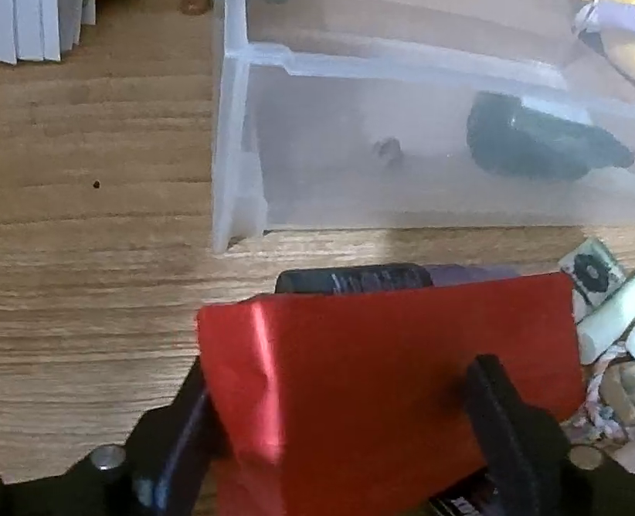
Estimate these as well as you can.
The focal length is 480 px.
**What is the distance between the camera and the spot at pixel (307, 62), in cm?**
Approx. 10.7 centimeters.

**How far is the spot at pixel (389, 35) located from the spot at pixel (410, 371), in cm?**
Approx. 23.5 centimeters.

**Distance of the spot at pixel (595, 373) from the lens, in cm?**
Approx. 15.5 centimeters.

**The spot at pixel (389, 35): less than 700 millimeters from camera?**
Yes.

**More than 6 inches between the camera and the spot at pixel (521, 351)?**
No.

